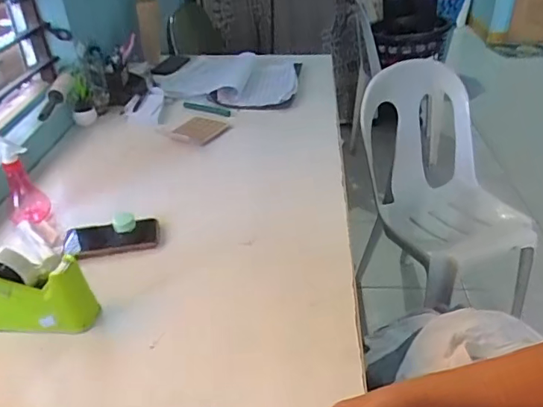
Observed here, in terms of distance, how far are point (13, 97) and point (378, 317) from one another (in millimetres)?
1326

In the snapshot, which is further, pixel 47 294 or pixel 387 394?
pixel 47 294

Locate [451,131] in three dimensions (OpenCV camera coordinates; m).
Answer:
(0.761, -0.304, 2.102)

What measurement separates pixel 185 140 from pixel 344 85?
3.432ft

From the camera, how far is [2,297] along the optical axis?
28.00 inches

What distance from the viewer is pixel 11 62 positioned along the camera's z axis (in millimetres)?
1468

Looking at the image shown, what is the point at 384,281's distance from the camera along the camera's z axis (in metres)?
1.693

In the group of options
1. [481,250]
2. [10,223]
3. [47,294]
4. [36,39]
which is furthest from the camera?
[36,39]

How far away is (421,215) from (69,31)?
1.145 metres

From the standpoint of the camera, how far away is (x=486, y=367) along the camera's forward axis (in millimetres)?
444

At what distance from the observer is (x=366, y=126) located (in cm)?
128.6

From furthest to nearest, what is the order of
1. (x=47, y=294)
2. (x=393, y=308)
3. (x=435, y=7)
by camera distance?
(x=435, y=7)
(x=393, y=308)
(x=47, y=294)

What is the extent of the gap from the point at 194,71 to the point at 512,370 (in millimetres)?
1358

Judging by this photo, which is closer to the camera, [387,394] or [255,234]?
[387,394]

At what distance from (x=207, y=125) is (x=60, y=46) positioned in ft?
1.781

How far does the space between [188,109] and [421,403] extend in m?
1.102

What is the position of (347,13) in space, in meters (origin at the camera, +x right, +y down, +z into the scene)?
(0.281, -0.704, 1.854)

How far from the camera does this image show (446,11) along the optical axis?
2188 mm

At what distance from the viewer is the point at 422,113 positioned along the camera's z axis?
5.262 ft

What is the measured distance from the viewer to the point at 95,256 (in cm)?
86.2

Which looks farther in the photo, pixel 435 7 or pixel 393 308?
pixel 435 7

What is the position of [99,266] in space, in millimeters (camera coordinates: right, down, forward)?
(-294, 108, 865)

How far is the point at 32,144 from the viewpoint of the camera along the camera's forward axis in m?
1.396
